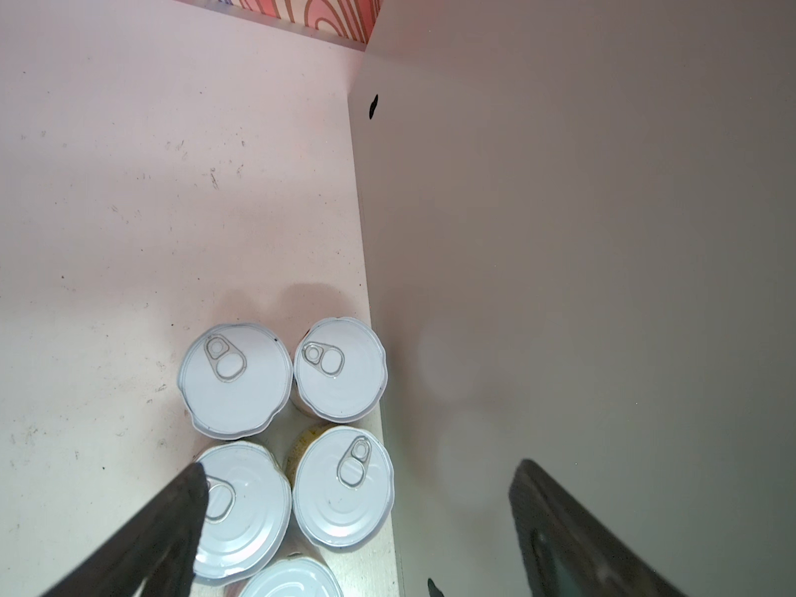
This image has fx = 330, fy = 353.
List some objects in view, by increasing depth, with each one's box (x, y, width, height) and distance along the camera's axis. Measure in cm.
silver tin can: [194, 441, 98, 145]; 21.1 cm
silver tin can: [178, 323, 115, 117]; 22.8 cm
silver tin can: [286, 426, 109, 124]; 23.5 cm
silver tin can: [293, 317, 95, 106]; 25.5 cm

